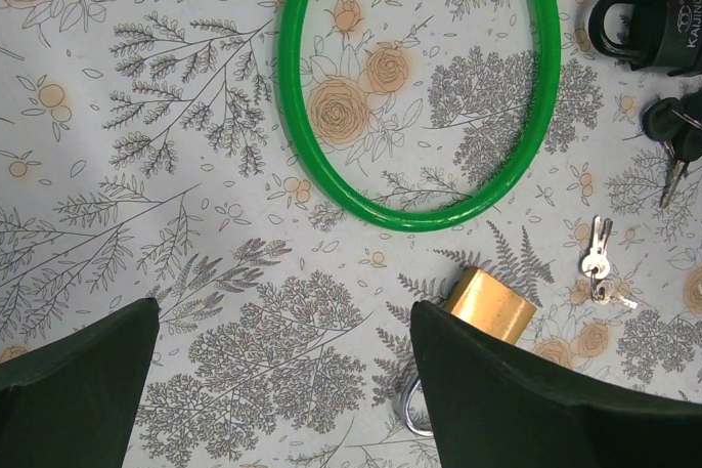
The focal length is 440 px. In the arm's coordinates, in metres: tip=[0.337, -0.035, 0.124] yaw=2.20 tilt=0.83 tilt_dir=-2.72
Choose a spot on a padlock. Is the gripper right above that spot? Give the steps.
Padlock: pixel (675, 26)
Going straight down, the gripper lands at: (243, 269)
Gap right in the image ≈ 0.270 m
Gap up in the image ≈ 0.153 m
Image right, in the arm's axes = (cos(yaw), sin(yaw)) = (cos(2.20), sin(2.20)) = (-0.589, 0.808)
Image up, in the arm's axes = (-sin(yaw), cos(yaw)) = (-0.808, -0.589)
Move = gap right × image right + gap up × image up = 0.270 × (-0.589, 0.808) + 0.153 × (-0.808, -0.589) = (-0.283, 0.128) m
Goal = tip + move = (0.337, -0.035) + (-0.283, 0.128) = (0.054, 0.093) m
Distance to move = √((-0.283)² + 0.128²) = 0.311 m
Lined up (within 0.02 m)? 0.311 ≥ 0.02, so no
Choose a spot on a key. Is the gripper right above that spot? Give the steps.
Key: pixel (594, 263)
Going straight down, the gripper lands at: (243, 269)
Gap right in the image ≈ 0.252 m
Gap up in the image ≈ 0.000 m
Image right, in the arm's axes = (cos(yaw), sin(yaw)) = (cos(2.20), sin(2.20)) = (-0.589, 0.808)
Image up, in the arm's axes = (-sin(yaw), cos(yaw)) = (-0.808, -0.589)
Move = gap right × image right + gap up × image up = 0.252 × (-0.589, 0.808) + 0.000 × (-0.808, -0.589) = (-0.148, 0.204) m
Goal = tip + move = (0.337, -0.035) + (-0.148, 0.204) = (0.189, 0.169) m
Distance to move = √((-0.148)² + 0.204²) = 0.252 m
Lined up (within 0.02 m)? 0.252 ≥ 0.02, so no
